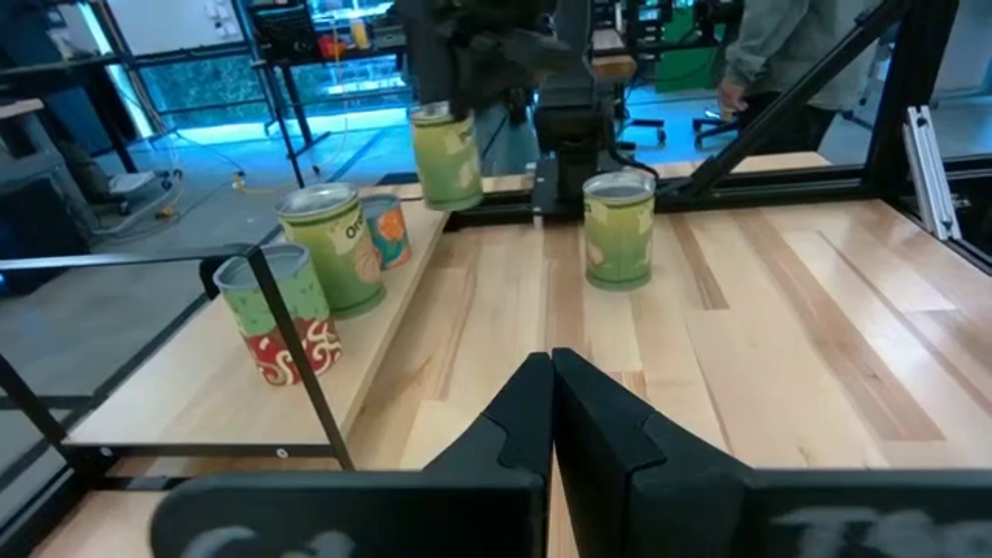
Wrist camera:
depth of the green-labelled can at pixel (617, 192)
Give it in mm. 468 millimeters
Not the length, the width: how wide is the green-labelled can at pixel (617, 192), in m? 0.063 meters
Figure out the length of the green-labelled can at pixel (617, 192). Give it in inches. 4.5 inches
